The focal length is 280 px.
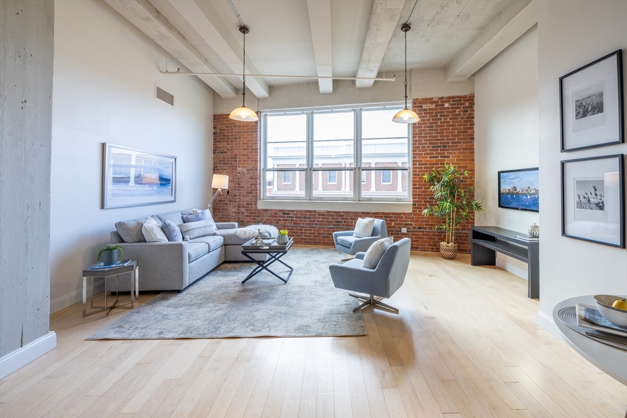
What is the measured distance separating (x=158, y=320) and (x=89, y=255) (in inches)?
61.8

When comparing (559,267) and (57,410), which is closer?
(57,410)

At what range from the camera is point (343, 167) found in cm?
648

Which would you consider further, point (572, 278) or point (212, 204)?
point (212, 204)

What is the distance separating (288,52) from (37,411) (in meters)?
5.41

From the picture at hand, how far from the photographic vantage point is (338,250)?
5.65 m

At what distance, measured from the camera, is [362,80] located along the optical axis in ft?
19.2

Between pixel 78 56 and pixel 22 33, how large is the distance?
1.47 meters

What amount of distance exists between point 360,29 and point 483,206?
3944mm

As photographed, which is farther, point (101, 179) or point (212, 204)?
point (212, 204)

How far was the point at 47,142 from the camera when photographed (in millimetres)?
2328

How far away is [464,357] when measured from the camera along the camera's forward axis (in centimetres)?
223

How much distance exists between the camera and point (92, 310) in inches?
123

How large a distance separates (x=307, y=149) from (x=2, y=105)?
5154 millimetres

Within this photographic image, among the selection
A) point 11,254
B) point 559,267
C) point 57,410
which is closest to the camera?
point 57,410

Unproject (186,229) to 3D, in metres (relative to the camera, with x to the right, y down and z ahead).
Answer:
(-2.13, 0.34, 4.66)

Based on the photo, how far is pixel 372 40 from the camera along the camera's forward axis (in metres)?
4.18

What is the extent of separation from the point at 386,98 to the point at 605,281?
4.98 m

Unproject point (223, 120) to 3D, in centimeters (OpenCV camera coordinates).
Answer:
(-224, -220, 689)

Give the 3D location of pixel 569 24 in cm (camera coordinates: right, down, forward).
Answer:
(216, -156, 235)

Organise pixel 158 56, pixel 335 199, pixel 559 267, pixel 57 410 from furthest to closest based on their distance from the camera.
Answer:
pixel 335 199 > pixel 158 56 > pixel 559 267 > pixel 57 410

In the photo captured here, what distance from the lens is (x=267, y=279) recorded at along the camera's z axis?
164 inches

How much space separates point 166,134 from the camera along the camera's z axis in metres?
5.11
